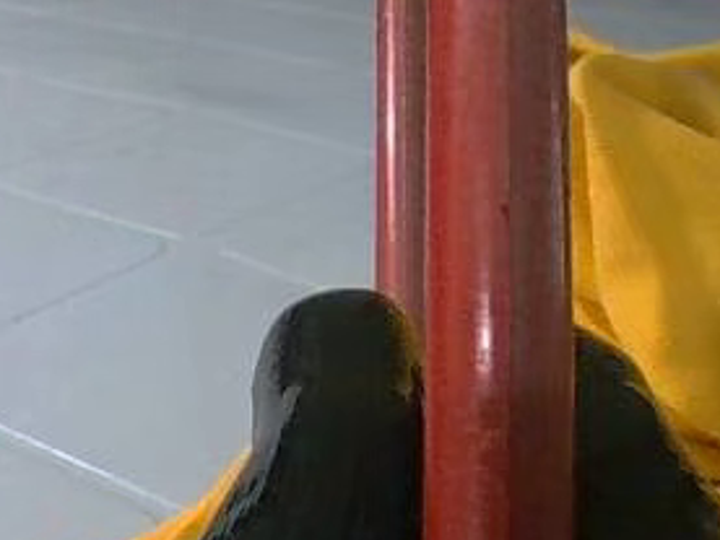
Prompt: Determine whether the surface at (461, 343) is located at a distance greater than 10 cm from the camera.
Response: no

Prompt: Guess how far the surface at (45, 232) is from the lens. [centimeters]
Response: Roughly 38.7 cm.

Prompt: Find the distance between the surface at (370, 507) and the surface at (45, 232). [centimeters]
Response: Somewhere around 34.5 cm.

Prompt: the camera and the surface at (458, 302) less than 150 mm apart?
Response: yes

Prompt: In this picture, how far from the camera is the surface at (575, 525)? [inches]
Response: 2.5 in from the camera.

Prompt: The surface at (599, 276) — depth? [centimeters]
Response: Roughly 19.8 cm.

